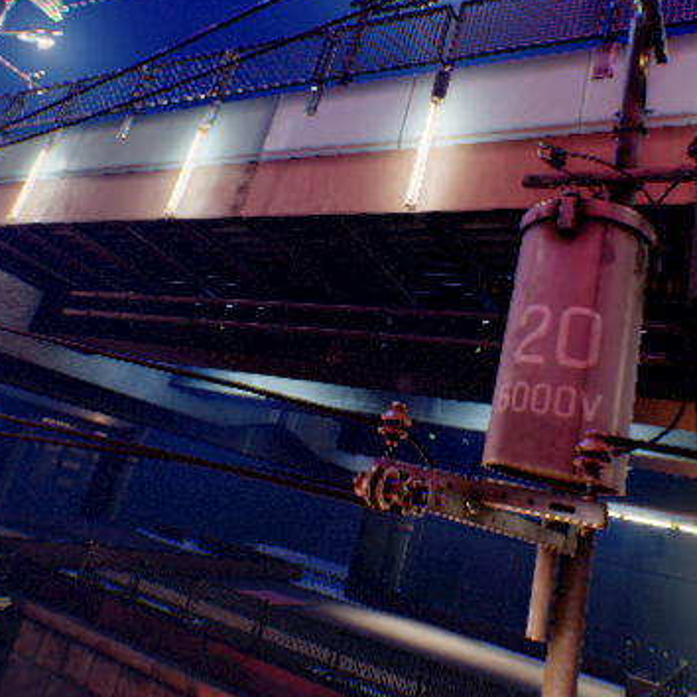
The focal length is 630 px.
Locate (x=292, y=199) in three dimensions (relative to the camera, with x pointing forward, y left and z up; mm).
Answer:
(10342, 887, 2508)

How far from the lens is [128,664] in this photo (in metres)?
19.6

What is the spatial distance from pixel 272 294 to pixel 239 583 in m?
25.9

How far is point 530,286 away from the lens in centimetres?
364

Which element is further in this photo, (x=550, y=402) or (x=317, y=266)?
(x=317, y=266)

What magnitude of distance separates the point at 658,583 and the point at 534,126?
140ft

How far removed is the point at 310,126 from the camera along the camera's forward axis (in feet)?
35.1

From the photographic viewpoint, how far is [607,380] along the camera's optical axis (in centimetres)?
333

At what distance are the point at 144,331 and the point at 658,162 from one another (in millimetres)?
13024

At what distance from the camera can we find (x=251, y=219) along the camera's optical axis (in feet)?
35.6

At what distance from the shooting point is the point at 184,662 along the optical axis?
1891 centimetres

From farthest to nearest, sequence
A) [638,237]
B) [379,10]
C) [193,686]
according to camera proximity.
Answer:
[193,686], [379,10], [638,237]

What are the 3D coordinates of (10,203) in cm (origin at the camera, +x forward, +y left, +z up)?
(1510, 766, 344)

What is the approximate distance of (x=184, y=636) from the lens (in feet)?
63.0

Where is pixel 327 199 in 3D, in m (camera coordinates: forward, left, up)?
(9.92, 0.29, 2.42)

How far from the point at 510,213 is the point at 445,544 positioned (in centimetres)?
4517

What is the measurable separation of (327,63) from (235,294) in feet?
20.6

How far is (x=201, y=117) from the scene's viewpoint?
12435mm

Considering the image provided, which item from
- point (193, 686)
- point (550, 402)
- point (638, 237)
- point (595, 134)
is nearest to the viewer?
point (550, 402)

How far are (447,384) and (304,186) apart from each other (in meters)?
4.84

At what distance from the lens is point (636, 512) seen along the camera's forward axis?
29.0 meters

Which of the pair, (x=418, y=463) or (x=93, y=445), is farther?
(x=418, y=463)

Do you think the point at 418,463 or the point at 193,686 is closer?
the point at 193,686
